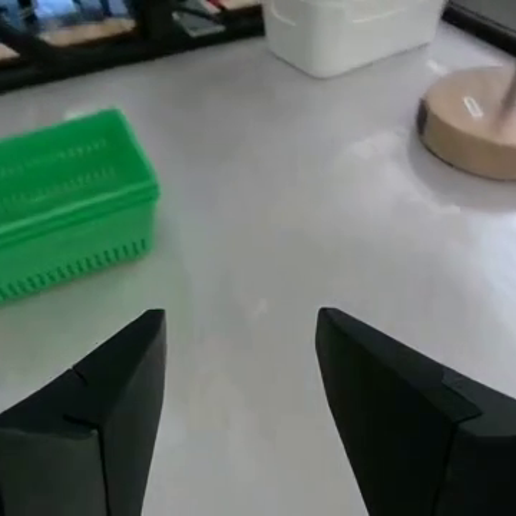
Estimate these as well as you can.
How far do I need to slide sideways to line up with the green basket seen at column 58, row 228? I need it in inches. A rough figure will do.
4 inches left
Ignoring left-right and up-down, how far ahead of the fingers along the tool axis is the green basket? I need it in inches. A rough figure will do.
7 inches
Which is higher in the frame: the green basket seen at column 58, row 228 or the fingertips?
the green basket seen at column 58, row 228
